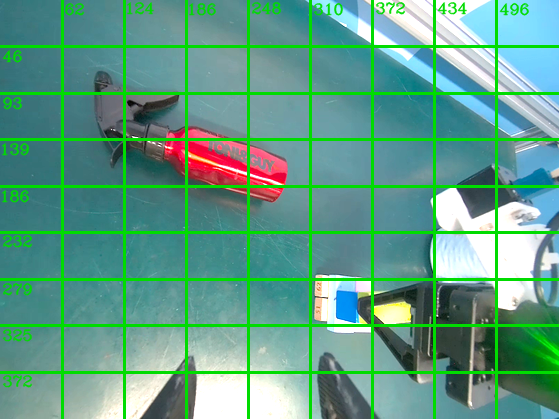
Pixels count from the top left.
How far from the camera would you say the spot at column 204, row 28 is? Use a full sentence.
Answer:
In this image, the depth of the spot at column 204, row 28 is roughly 28.4 cm.
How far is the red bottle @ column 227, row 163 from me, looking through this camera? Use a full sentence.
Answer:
Judging by eye, the red bottle @ column 227, row 163 is 21.8 cm from the camera.
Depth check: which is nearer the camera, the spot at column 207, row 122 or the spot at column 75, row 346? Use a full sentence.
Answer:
Weighing the spot at column 207, row 122 against the spot at column 75, row 346 for camera distance, the nearer is the spot at column 75, row 346.
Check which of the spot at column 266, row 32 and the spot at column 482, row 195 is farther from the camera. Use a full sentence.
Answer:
Between the spot at column 266, row 32 and the spot at column 482, row 195, the one lying at greater depth is the spot at column 266, row 32.
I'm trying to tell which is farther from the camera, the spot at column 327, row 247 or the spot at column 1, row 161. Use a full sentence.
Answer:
Of the spot at column 327, row 247 and the spot at column 1, row 161, the one farther from the camera is the spot at column 327, row 247.
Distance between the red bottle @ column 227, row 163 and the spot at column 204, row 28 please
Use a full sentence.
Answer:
The red bottle @ column 227, row 163 and the spot at column 204, row 28 sit about 17.5 cm from each other.
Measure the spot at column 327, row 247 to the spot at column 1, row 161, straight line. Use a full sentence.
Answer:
Going straight from the spot at column 327, row 247 to the spot at column 1, row 161 covers 32.7 cm.
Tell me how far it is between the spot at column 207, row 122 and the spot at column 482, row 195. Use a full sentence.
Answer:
Measured point to point, the spot at column 207, row 122 and the spot at column 482, row 195 are 25.0 cm apart.
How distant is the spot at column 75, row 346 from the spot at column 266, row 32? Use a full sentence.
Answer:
Measured in 3D, the distance from the spot at column 266, row 32 to the spot at column 75, row 346 is 38.6 cm.
